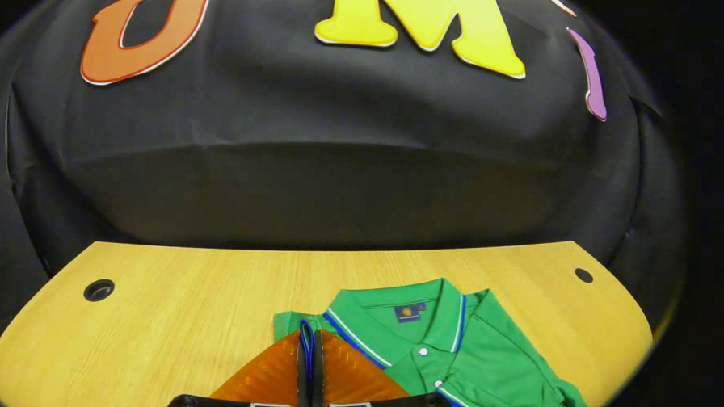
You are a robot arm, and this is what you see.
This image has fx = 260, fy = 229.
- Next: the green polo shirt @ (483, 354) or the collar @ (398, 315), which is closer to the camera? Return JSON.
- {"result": "green polo shirt"}
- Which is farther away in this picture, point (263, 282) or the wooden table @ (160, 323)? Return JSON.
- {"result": "point (263, 282)"}
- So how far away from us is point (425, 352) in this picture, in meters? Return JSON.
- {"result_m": 0.197}
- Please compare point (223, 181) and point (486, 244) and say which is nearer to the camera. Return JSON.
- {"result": "point (223, 181)"}
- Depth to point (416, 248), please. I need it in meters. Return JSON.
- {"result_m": 0.400}
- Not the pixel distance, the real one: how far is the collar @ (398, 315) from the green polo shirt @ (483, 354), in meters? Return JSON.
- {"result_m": 0.105}
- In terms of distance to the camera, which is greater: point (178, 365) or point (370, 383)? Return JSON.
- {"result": "point (178, 365)"}
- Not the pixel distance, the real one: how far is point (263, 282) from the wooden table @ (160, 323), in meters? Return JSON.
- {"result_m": 0.134}
